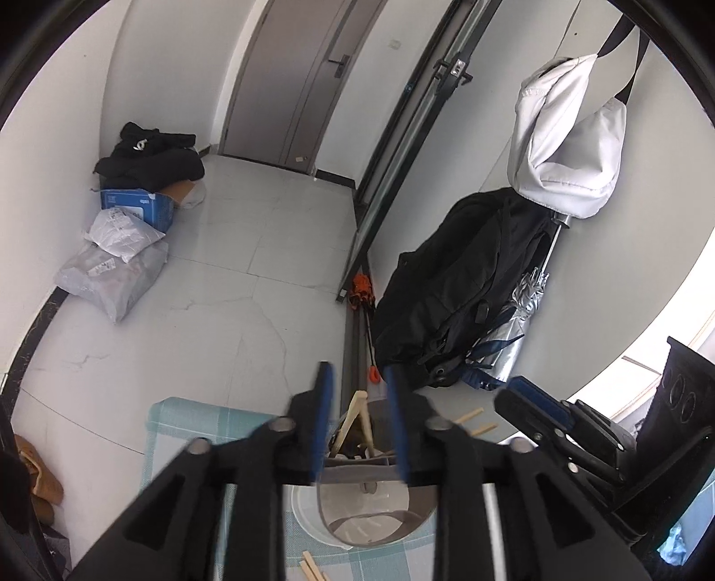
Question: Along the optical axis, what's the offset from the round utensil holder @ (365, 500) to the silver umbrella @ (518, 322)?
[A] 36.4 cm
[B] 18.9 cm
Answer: B

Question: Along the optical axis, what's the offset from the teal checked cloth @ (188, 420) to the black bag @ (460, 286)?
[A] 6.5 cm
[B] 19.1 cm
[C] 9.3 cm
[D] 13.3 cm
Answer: D

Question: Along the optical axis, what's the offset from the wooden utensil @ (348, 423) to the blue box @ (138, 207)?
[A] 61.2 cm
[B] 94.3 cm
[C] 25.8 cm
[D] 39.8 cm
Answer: A

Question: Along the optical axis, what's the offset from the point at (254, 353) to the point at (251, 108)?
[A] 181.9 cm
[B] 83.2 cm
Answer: B

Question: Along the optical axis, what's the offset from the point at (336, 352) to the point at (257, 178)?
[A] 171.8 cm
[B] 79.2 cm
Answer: B

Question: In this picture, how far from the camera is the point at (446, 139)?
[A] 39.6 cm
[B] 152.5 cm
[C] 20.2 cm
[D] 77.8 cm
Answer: D

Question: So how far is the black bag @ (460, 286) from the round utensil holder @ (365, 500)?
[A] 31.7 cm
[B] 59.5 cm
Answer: A

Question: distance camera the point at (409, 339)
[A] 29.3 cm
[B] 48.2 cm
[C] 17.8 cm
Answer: B

